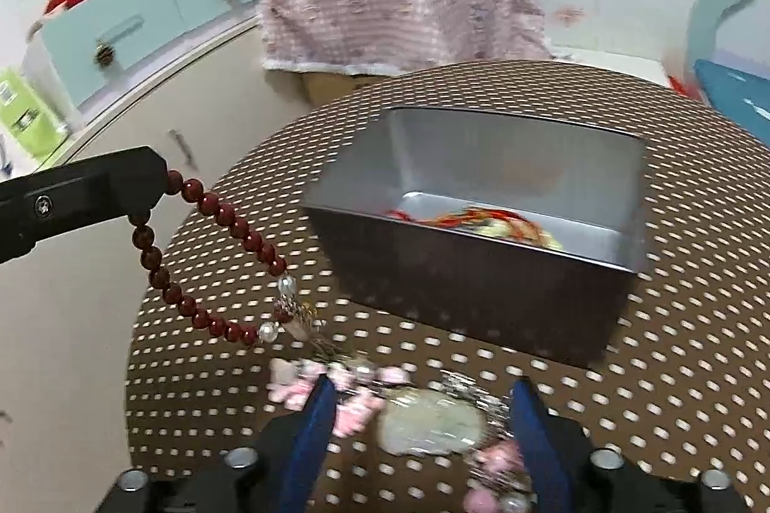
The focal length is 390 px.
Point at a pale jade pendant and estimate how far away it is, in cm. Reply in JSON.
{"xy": [429, 428], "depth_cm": 15.4}
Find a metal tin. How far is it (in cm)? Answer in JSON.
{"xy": [476, 280], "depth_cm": 15.4}
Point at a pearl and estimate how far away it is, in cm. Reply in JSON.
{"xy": [514, 506], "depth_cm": 12.8}
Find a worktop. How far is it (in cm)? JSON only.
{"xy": [706, 368], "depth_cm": 15.3}
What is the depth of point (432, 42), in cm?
76.4
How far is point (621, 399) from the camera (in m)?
0.15
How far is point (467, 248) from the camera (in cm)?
14.2
